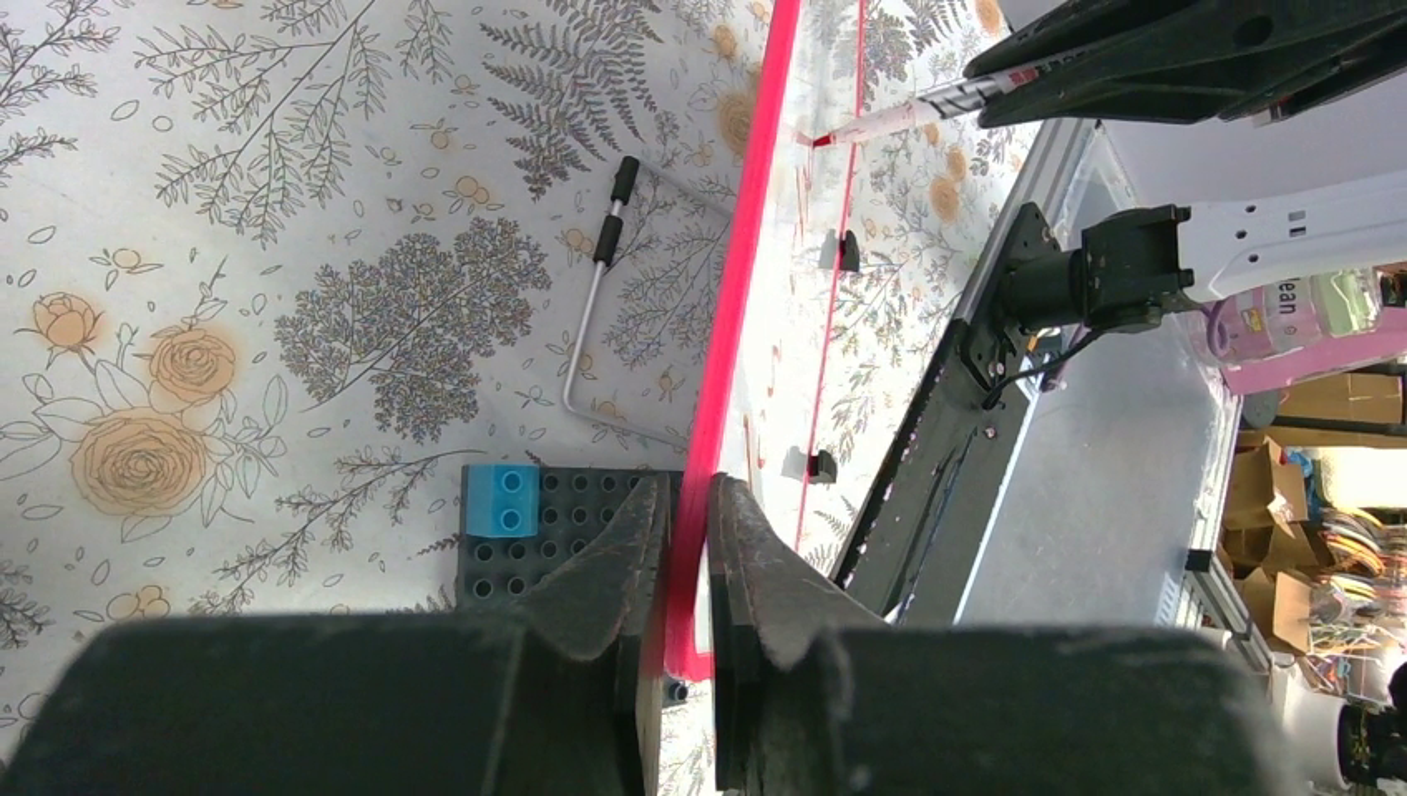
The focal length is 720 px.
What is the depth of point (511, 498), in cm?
31.8
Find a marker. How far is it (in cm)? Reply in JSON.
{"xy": [959, 98], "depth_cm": 24.7}
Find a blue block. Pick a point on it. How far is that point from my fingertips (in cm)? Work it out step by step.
Where the fingertips would meet: pixel (696, 495), depth ≈ 14.9 cm
Blue block: pixel (500, 485), depth ≈ 31.6 cm
Forward = object depth − fingertip depth = 31.6 − 14.9 = 16.7 cm
Right of the fingertips ≈ -8.9 cm
Down from the fingertips ≈ 1.7 cm
Distance = √(forward² + right² + down²) = √(16.7² + (-8.9)² + 1.7²) = 19.0 cm
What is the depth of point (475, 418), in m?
0.339
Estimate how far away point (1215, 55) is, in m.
0.199
